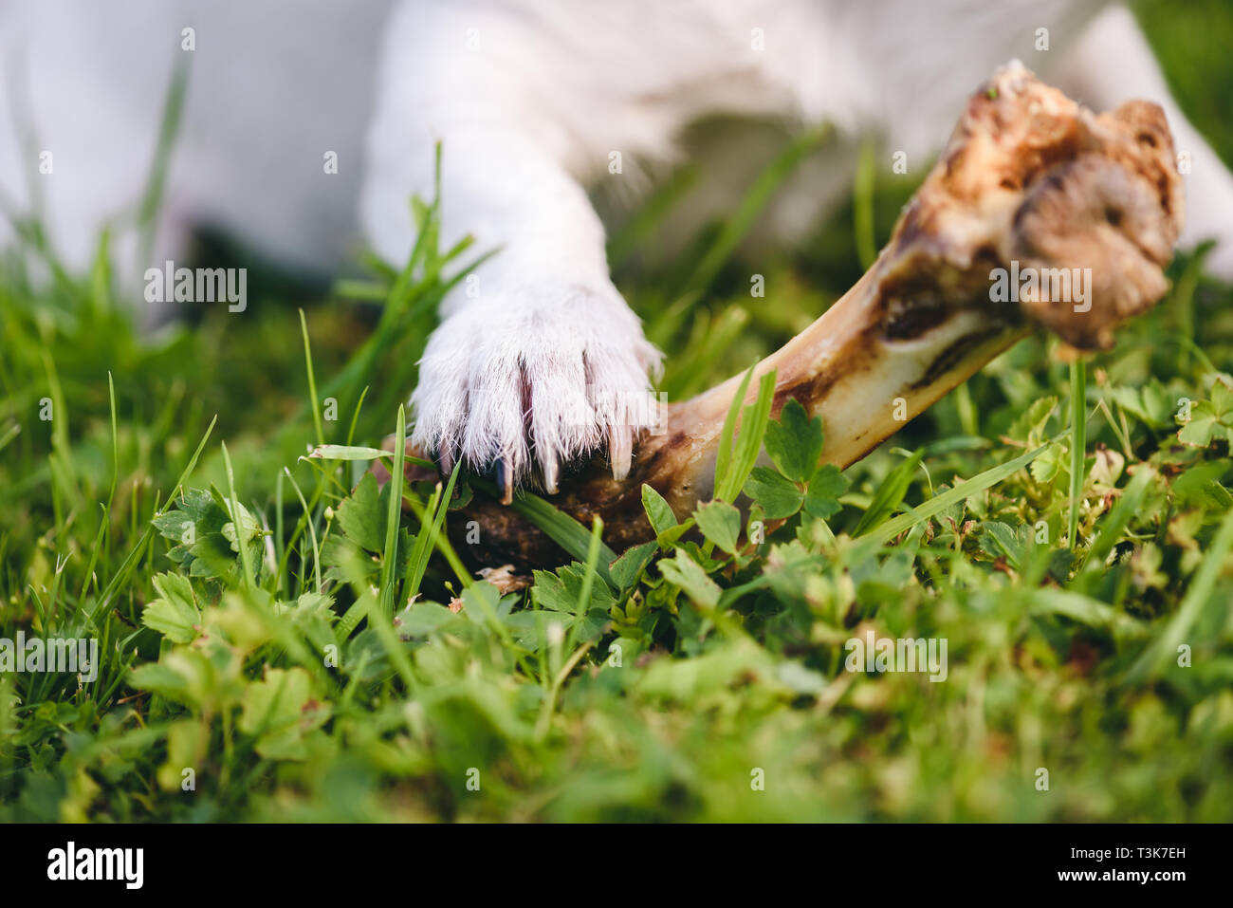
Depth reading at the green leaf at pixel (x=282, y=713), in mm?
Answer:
242 millimeters or so.
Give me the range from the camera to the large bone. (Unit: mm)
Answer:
The large bone sits about 244 millimeters away.
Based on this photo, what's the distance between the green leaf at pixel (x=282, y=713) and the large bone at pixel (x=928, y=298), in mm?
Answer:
It comes to 140 millimeters.
